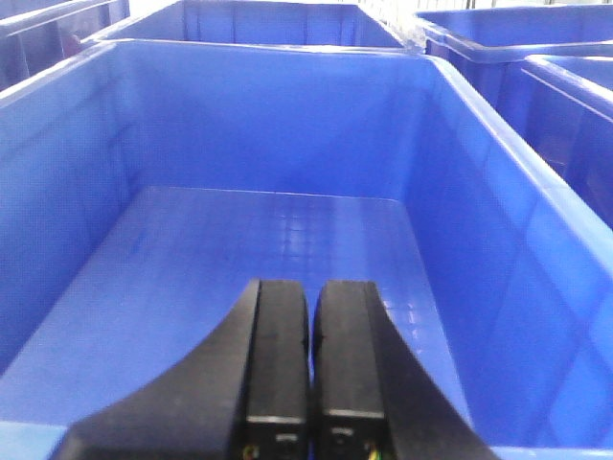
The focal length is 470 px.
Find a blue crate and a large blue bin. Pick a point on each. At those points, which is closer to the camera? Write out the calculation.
Blue crate: at (245, 23), depth ≈ 91.3 cm
Large blue bin: at (379, 172), depth ≈ 50.5 cm
Depths: 50.5 < 91.3
Closer: large blue bin
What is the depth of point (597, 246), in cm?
18.8
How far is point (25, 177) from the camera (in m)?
0.322
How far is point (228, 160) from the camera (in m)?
0.510
